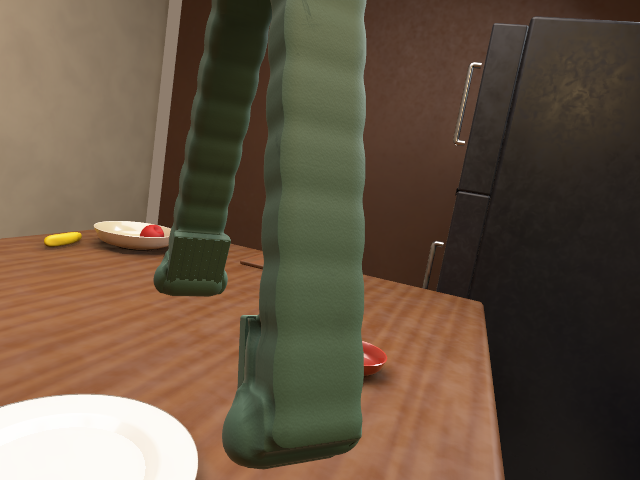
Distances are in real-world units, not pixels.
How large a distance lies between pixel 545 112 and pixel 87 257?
5.097 ft

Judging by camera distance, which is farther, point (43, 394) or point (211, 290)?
point (43, 394)

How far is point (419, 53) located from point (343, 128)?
3.310 metres

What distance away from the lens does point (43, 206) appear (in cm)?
306.9

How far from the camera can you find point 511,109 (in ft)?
5.294

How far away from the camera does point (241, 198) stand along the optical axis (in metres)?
3.660

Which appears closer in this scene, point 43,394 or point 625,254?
point 43,394

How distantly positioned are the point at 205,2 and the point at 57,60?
124.7cm

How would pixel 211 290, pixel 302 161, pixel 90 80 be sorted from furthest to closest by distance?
1. pixel 90 80
2. pixel 211 290
3. pixel 302 161

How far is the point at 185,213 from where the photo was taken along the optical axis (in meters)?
0.256

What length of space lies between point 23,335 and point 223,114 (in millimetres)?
738

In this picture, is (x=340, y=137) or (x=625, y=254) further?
(x=625, y=254)

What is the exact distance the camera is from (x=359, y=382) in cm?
13.2

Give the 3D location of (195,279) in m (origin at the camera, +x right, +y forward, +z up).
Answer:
(-0.074, 0.271, -0.024)

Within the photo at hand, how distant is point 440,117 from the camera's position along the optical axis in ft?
10.257

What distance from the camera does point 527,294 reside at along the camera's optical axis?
1.652 m

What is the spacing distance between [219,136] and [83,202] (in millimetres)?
3580

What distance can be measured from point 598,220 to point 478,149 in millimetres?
470

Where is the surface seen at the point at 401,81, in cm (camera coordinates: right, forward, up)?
(57.1, 318.3, 111.0)

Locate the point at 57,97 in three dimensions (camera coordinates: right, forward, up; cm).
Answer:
(-173.3, 300.0, 94.1)

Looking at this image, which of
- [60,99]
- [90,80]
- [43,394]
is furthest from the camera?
[90,80]

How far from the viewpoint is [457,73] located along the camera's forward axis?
306.5 centimetres

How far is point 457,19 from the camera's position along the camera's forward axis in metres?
3.031
